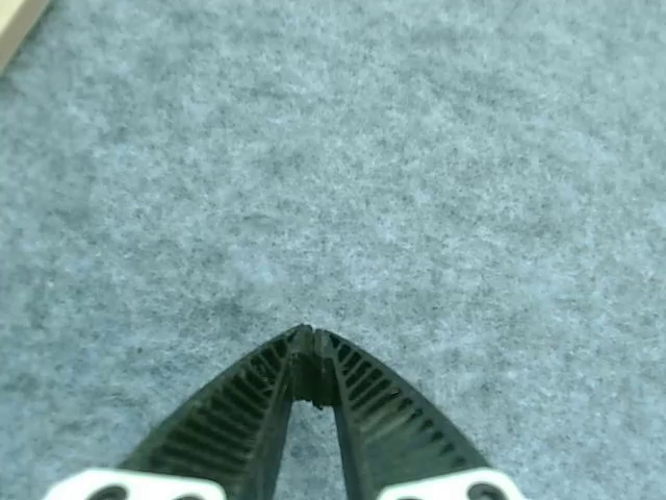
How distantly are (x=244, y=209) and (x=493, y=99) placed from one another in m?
0.092

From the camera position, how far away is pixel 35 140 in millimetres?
129

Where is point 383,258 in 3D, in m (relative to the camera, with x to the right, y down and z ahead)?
(0.012, 0.003, 0.142)

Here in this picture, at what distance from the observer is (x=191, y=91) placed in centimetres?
14.0

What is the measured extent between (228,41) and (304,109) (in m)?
0.031

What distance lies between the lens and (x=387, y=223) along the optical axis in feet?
0.474

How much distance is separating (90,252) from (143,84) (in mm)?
51

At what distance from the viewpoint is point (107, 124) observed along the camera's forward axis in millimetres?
133

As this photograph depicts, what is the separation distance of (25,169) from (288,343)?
0.086 m

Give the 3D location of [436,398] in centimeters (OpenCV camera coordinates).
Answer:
(2.7, 4.4, 13.8)

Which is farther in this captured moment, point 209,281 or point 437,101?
point 437,101

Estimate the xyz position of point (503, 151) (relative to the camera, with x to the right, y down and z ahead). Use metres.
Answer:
(0.053, -0.033, 0.157)

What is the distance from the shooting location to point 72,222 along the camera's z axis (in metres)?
0.127

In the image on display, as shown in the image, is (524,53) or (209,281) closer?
(209,281)

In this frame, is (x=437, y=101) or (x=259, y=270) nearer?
(x=259, y=270)

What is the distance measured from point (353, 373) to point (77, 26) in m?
0.126

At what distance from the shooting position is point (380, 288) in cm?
14.0

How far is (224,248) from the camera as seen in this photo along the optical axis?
13.3cm

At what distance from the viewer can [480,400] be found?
0.461 ft

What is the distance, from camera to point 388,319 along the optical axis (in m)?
0.139

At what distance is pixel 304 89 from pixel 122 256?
2.88 inches
